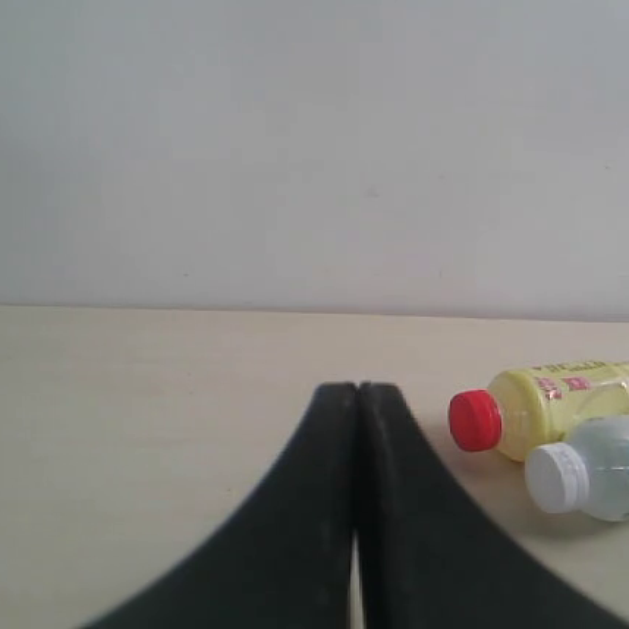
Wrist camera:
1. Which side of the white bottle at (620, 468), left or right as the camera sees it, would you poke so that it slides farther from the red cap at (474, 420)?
left
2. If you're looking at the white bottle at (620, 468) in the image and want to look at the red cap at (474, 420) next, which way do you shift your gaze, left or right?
left
